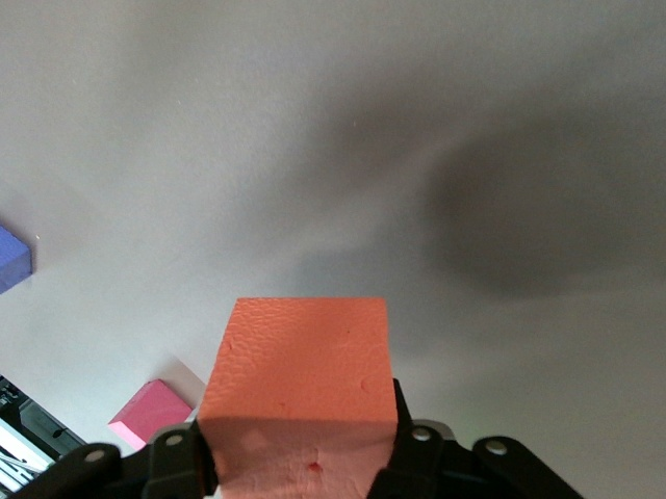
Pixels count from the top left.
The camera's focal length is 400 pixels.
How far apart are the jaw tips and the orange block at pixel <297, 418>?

5.6 cm

